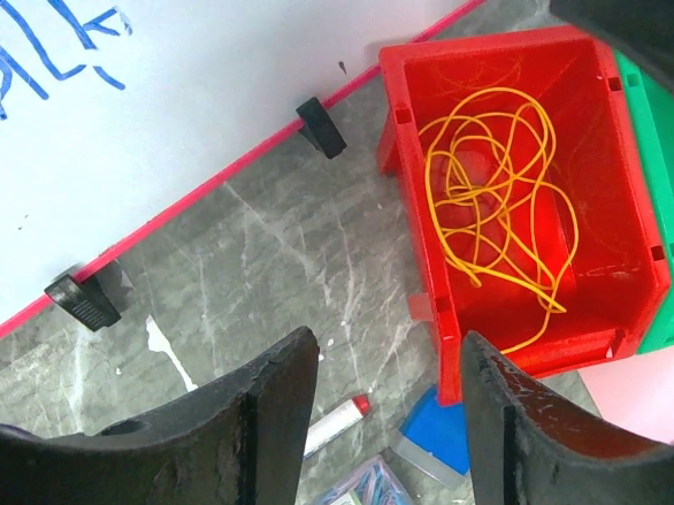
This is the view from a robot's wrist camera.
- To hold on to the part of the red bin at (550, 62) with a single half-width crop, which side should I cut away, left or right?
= left
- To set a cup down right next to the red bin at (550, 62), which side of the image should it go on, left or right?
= right
